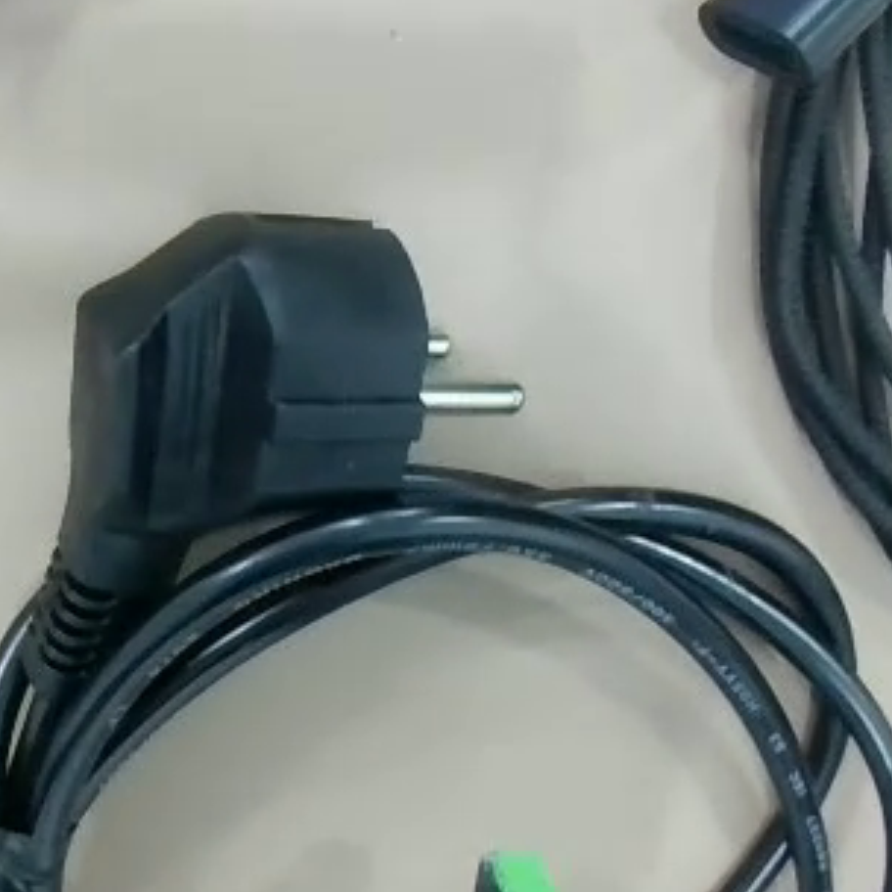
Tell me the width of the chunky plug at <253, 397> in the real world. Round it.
5 centimeters.
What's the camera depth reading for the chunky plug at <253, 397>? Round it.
12 centimeters.
